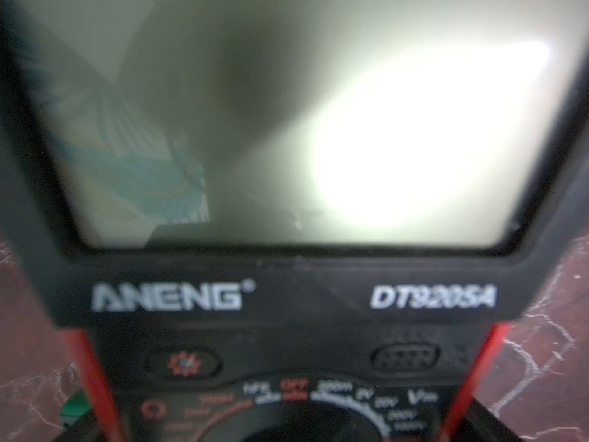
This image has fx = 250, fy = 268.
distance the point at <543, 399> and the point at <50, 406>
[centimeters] 41.7 cm
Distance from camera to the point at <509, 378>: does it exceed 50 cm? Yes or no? no
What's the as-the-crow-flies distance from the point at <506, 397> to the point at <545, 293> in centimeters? 8.3 cm
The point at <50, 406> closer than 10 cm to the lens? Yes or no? no
